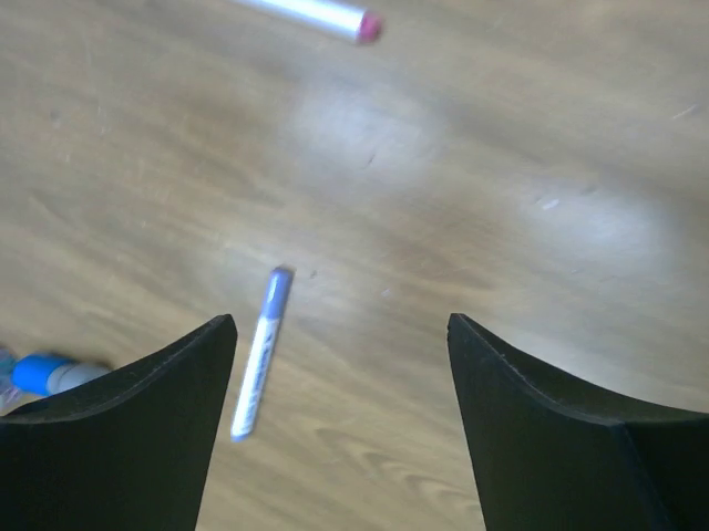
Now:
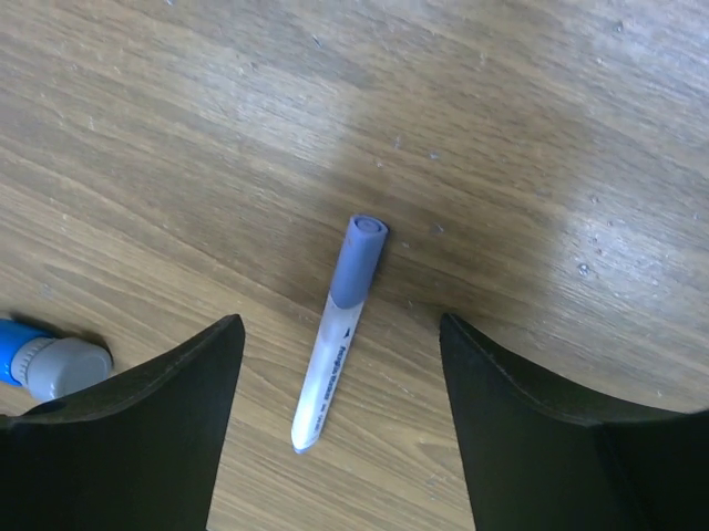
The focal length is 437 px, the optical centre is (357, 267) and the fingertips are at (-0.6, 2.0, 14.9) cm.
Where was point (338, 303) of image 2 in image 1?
[267, 317]
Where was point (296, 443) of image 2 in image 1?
[233, 431]
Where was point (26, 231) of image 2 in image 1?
[83, 290]
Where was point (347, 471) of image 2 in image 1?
[269, 466]
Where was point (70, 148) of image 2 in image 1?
[127, 237]
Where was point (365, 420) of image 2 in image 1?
[279, 413]
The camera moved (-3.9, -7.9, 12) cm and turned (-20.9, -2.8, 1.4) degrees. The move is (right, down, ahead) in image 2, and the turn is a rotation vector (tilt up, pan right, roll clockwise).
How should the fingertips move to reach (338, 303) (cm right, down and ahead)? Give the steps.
In image 1: (267, 317)
Lens distortion: small
Corrected for the turn = (267, 317) rotated by (20.9, 2.8, -1.4) degrees = (287, 157)
Shift in y = 157 − 303 = -146 px
Pixels from centre = 157 − 267 = -110 px
Depth = (focal length × move down − pixels from centre × move ahead) ÷ shift = (437 × (-7.9) − (-110) × 12) ÷ (-146) = (-3452.3 − (-1320)) ÷ (-146) = -2132.3 ÷ (-146) = 14.6 cm
Right of the camera = (x − centre x) × depth ÷ focal length = (338 − 357) × 14.6 ÷ 437 = -0.6 cm
Down from the camera = (y − centre y) × depth ÷ focal length = (303 − 267) × 14.6 ÷ 437 = 1.2 cm
Offset = (right, down, depth) − fingertips = (-0.6, 1.2, 14.6) − (-0.6, 2.0, 14.9) = (0.0, -0.8, -0.3) cm
Would the fingertips close on that exact spot? yes
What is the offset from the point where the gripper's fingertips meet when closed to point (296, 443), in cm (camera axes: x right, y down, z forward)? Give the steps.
In image 1: (233, 431)
Lens distortion: small
Corrected for the turn = (233, 431) rotated by (20.9, 2.8, -1.4) degrees = (265, 266)
Shift in y = 266 − 443 = -177 px
Pixels from centre = 266 − 267 = -1 px
Depth = (focal length × move down − pixels from centre × move ahead) ÷ shift = (437 × (-7.9) − (-1) × 12) ÷ (-177) = (-3452.3 − (-12)) ÷ (-177) = -3440.3 ÷ (-177) = 19.4 cm
Right of the camera = (x − centre x) × depth ÷ focal length = (296 − 357) × 19.4 ÷ 437 = -2.7 cm
Down from the camera = (y − centre y) × depth ÷ focal length = (443 − 267) × 19.4 ÷ 437 = 7.8 cm
Offset = (right, down, depth) − fingertips = (-2.7, 7.8, 19.4) − (-0.6, 2.0, 14.9) = (-2.1, 5.8, 4.5) cm
Would the fingertips close on that exact spot? no
